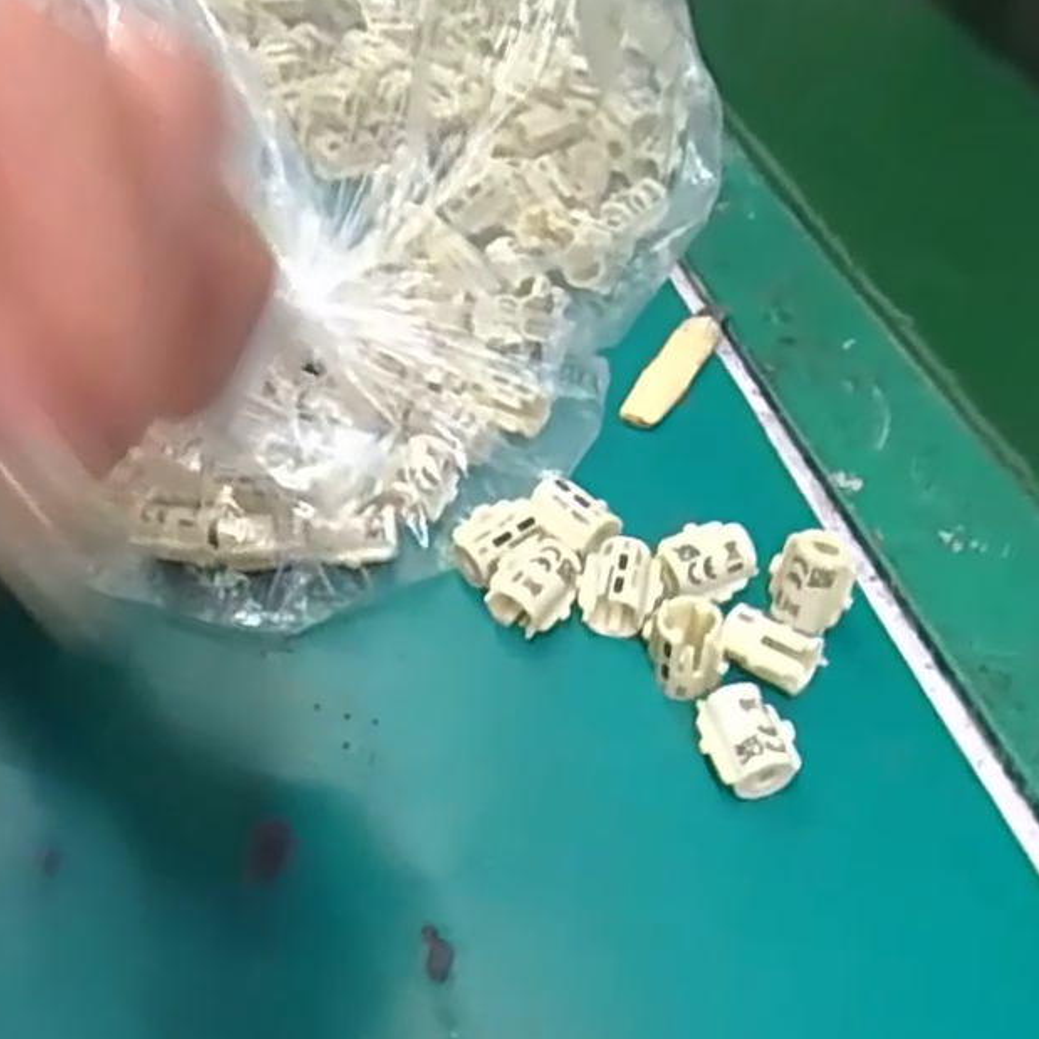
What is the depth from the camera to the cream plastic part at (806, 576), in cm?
25.7
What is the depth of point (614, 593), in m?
0.260
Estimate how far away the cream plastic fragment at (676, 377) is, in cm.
32.6
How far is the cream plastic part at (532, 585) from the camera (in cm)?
26.8
